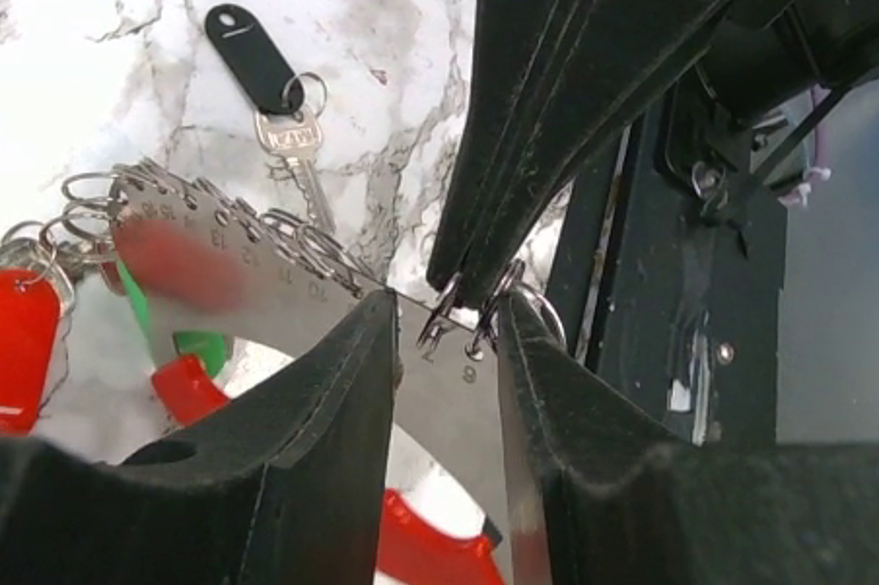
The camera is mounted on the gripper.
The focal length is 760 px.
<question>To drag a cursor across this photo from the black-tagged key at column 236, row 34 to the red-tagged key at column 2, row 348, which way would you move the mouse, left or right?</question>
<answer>left</answer>
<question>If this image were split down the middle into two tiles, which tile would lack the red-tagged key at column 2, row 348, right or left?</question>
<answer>right</answer>
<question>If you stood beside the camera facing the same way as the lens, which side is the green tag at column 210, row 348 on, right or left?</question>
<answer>left</answer>
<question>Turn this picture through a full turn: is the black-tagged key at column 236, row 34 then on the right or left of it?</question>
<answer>left</answer>
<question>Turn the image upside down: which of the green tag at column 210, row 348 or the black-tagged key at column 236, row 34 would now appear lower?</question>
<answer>the black-tagged key</answer>
